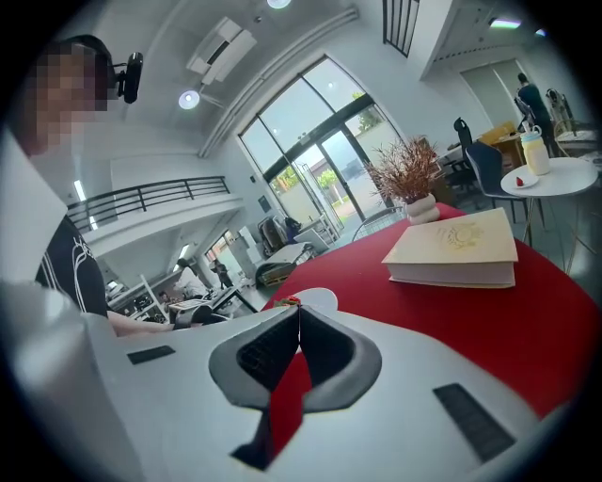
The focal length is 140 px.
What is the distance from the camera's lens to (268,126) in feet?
11.14

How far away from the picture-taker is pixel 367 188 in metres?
3.09

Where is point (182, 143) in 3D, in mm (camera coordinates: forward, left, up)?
(3188, 3736, 2991)

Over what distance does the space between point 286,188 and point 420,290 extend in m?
4.01

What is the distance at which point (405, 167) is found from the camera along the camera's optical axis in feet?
0.92

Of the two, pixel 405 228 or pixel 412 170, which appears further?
pixel 405 228

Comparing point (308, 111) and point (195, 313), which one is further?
point (308, 111)

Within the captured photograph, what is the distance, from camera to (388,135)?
8.138ft

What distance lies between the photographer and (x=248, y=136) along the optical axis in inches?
145.38

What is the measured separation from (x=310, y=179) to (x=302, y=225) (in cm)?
124.6

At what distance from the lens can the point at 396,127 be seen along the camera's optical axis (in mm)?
2191

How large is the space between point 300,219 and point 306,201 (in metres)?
0.53

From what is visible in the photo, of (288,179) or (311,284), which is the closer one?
(311,284)

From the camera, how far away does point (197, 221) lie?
3.18 meters

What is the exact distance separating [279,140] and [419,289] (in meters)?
4.34

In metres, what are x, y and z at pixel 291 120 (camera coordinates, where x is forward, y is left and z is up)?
(3.137, 0.273, 3.155)

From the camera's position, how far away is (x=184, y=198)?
305.3cm
